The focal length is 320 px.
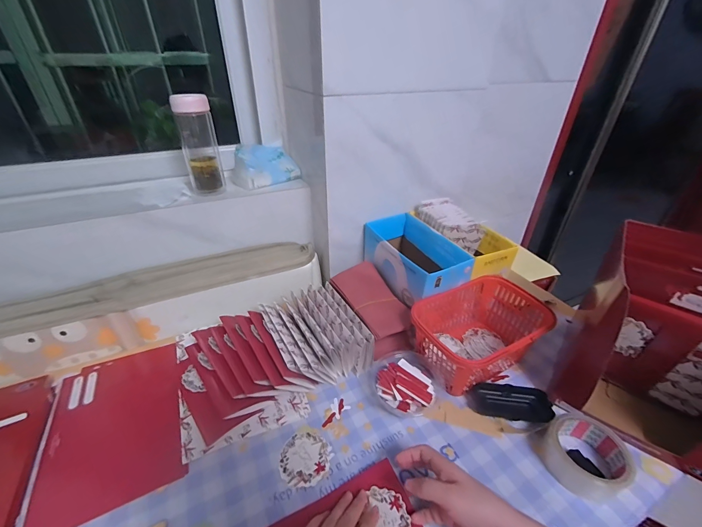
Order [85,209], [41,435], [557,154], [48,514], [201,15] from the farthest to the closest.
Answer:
1. [557,154]
2. [201,15]
3. [85,209]
4. [41,435]
5. [48,514]

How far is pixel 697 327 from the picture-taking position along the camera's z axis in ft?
1.330

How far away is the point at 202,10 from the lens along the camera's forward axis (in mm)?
790

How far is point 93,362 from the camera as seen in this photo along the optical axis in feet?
1.879

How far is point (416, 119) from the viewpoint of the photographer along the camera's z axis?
2.053 ft

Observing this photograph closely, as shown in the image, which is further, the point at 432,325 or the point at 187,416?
the point at 432,325

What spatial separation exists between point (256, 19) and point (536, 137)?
82.0 centimetres

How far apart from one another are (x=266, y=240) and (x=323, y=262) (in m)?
0.143

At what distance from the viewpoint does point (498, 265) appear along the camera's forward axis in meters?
0.607

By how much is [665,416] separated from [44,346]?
102.0 cm

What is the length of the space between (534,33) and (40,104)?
1.190 metres

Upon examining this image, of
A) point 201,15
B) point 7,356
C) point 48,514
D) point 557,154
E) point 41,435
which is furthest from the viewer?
point 557,154

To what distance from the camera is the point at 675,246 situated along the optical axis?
47.1 centimetres

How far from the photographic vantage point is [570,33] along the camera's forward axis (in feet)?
2.607

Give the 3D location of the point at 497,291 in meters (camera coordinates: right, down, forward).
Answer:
(0.285, 0.055, 0.614)

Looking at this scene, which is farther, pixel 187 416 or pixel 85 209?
pixel 85 209

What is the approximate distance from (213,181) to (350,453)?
55.9 cm

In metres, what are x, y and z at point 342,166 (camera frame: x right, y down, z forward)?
(-0.017, -0.190, 0.622)

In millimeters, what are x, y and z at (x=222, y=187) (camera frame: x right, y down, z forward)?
(-273, -161, 672)

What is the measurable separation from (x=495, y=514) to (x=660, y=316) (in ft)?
1.136

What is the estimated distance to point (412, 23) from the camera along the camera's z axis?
0.538 metres

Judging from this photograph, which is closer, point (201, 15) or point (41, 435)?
point (41, 435)

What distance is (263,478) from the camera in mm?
418
